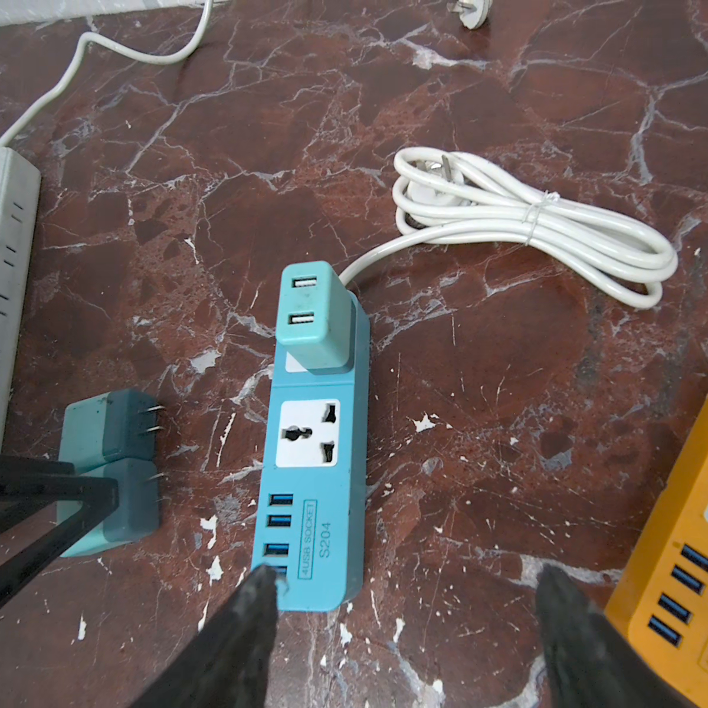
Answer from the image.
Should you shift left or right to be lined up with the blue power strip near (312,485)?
left
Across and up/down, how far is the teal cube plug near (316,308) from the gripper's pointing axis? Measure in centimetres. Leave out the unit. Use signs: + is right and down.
(-4.2, -2.4)
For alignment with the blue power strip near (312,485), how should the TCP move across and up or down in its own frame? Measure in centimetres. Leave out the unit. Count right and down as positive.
(-4.8, 5.9)
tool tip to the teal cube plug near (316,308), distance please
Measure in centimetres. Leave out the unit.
12.3
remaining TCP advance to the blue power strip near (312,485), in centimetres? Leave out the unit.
9.4
